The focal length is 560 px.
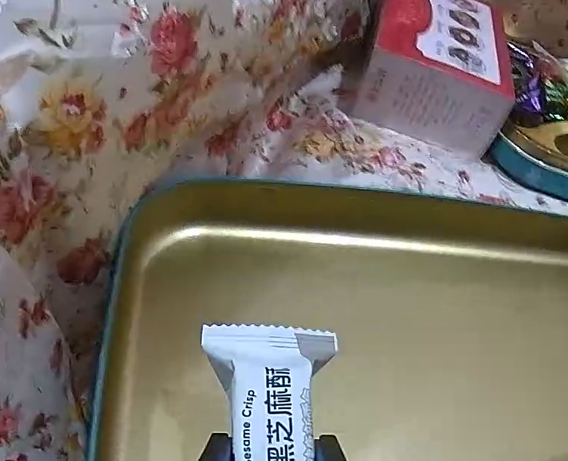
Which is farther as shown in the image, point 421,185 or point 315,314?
point 421,185

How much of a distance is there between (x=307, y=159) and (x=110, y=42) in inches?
7.78

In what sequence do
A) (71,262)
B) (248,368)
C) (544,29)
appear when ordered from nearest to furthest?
(248,368) < (71,262) < (544,29)

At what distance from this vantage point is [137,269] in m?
0.26

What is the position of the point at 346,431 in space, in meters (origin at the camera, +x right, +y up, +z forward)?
(0.027, -0.084, 0.226)

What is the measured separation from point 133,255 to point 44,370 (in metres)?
0.08

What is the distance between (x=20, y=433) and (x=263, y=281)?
140 millimetres

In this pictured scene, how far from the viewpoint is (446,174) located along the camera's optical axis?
1.200 feet

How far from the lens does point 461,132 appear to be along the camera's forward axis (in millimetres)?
373

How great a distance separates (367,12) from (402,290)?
0.23 metres

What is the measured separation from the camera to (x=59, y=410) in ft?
0.63

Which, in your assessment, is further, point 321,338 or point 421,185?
point 421,185

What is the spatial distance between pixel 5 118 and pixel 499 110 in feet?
1.01

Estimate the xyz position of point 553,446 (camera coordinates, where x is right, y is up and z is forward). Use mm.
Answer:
(130, -99, 233)

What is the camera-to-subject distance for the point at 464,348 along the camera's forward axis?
0.872 feet

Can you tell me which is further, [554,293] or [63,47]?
[554,293]

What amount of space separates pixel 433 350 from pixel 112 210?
0.16 metres

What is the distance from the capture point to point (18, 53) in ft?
0.48

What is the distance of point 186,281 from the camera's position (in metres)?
0.27

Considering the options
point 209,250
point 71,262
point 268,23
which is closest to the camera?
point 71,262

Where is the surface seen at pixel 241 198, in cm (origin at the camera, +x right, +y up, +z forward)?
(-2.1, 1.6, 28.3)

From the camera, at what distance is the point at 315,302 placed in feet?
0.89

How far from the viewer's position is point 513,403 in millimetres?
247
